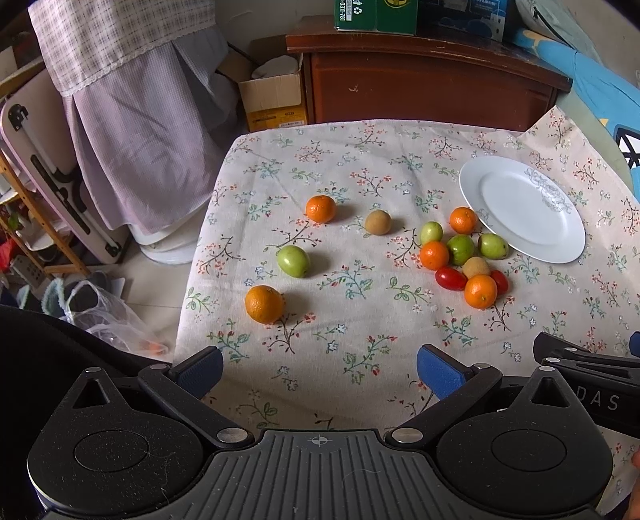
Is the camera closer to the brown fruit located at (377, 222) than to the floral tablecloth located at (360, 160)?
Answer:
Yes
Which one's nearer, the plastic bag located at (104, 316) or the green fruit located at (294, 261)?
Answer:
green fruit
How far do you reckon the brown fruit located at (377, 222) is from the green fruit located at (294, 261)? (Unit: m)
Answer:
0.098
